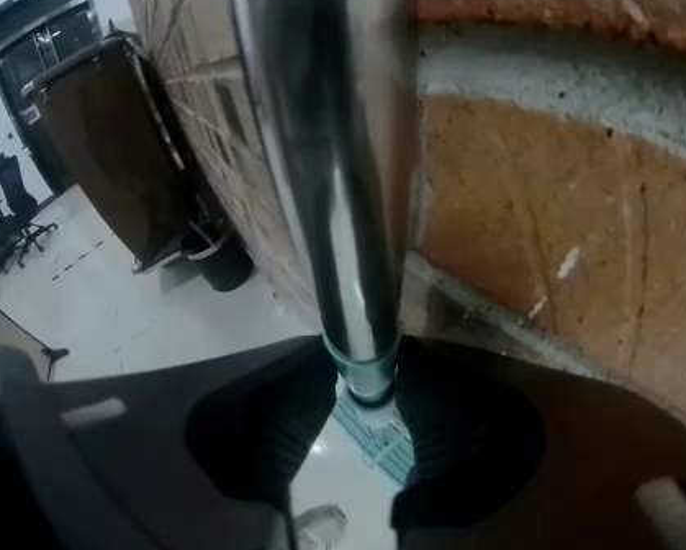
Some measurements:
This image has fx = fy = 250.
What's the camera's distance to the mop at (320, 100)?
around 3.4 centimetres

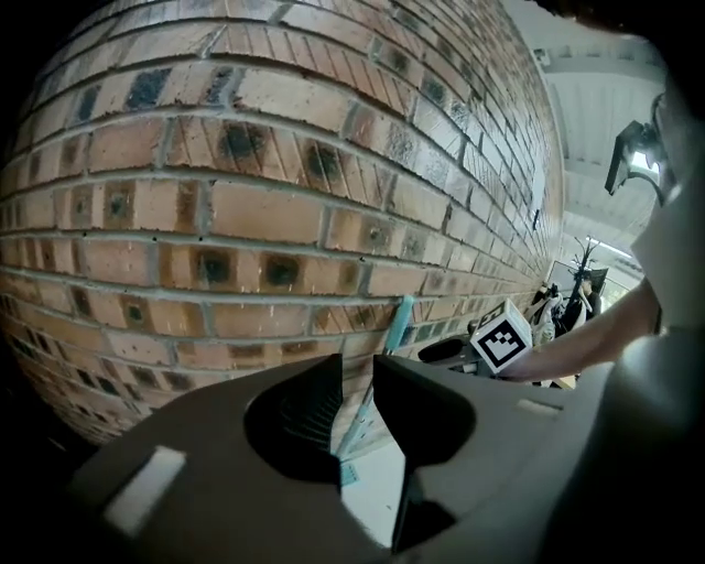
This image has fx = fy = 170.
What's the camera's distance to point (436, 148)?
around 19.1 centimetres

